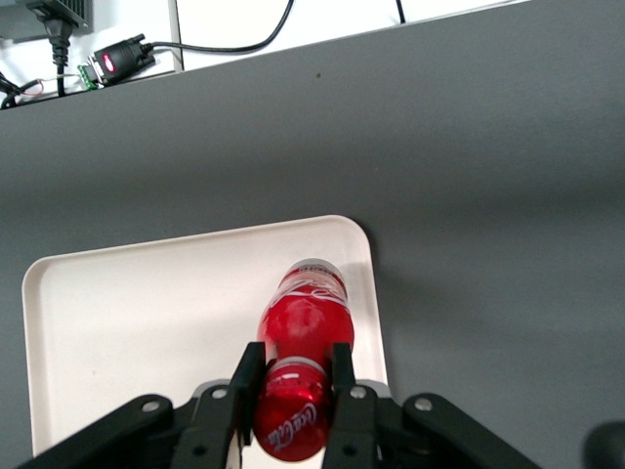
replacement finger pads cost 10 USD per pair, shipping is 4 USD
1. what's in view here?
red Coca-Cola bottle, off-white tray, black gripper, cables
2. how far apart the spot at pixel (388,440) and the tray at (137,322)
Somewhere around 35.5 cm.
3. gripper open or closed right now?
It's open, with its fingers apart on either side of the bottle.
4. ok so the spot at pixel (388,440) and the tray at (137,322), which one is further away from the camera in this shot
The tray at (137,322) is further.
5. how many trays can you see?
There's one tray.
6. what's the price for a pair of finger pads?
10 USD
7. which one closer to camera, the spot at pixel (481,215) or the spot at pixel (62,438)?
Should be the spot at pixel (481,215).
